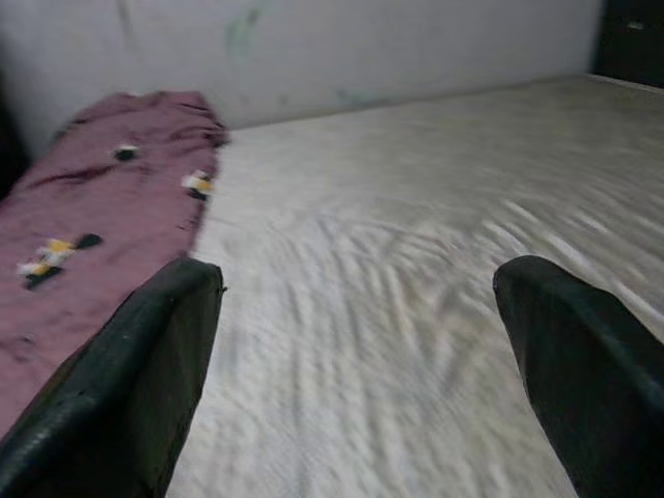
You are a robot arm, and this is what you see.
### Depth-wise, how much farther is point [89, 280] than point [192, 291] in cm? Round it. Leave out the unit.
54

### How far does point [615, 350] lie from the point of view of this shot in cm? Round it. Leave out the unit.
6

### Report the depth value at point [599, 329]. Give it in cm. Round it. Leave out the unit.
7

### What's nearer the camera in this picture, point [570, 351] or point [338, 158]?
point [570, 351]

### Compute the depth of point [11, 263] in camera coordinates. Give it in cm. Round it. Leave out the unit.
70

